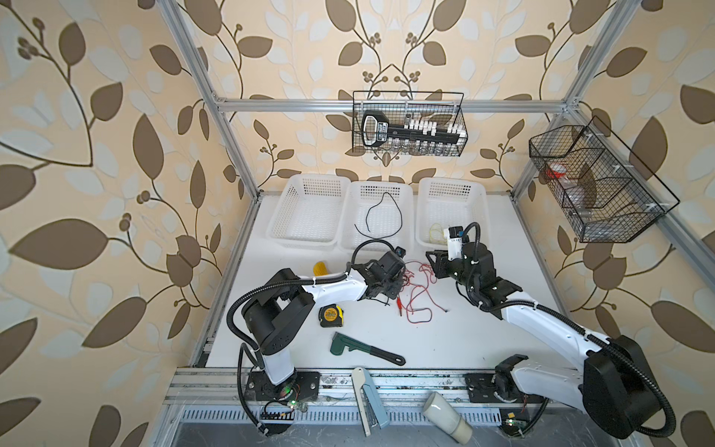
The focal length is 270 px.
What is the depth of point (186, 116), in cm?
82.1
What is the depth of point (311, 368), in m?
0.792
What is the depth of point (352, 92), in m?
0.876
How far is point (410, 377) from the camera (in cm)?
78.1
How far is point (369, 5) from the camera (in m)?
0.734
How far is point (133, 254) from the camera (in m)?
0.640
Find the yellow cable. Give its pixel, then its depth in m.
(429, 229), 1.080 m
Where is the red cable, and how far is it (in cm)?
(425, 287), 93.8 cm
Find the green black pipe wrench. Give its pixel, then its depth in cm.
(339, 341), 81.9 cm
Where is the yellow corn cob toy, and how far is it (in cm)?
(319, 268), 94.7 cm
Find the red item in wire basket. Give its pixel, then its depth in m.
(555, 170), 0.820 m
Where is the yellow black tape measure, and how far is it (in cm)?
(330, 315), 85.4 cm
